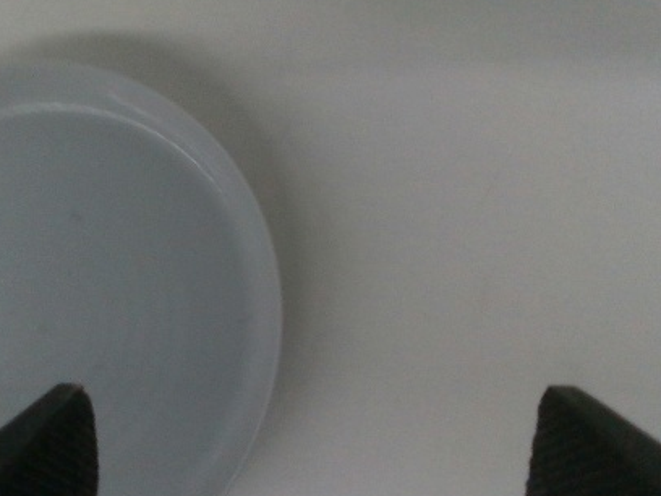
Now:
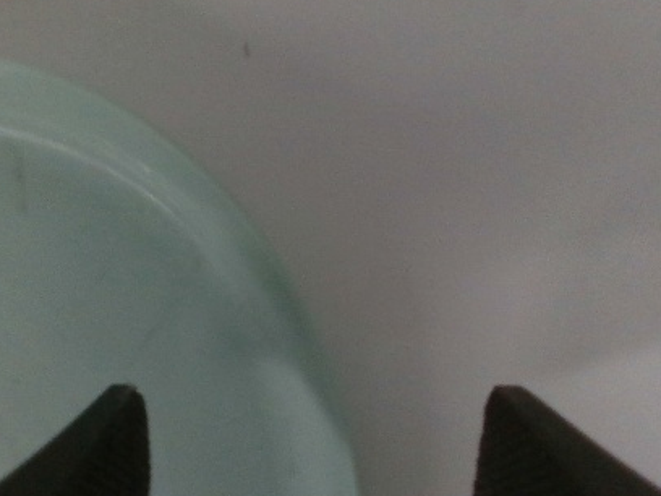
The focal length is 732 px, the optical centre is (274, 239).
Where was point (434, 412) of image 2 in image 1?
out of view
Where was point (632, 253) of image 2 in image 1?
out of view
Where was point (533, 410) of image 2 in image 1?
on the gripper
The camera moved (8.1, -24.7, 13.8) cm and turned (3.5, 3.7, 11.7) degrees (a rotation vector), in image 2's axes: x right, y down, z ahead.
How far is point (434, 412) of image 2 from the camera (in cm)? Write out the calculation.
In image 1: out of view, so can't triangulate
Depth by eye ~ 15.8 cm
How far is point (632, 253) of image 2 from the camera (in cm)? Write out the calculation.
In image 1: out of view, so can't triangulate
Depth by eye ~ 16.1 cm
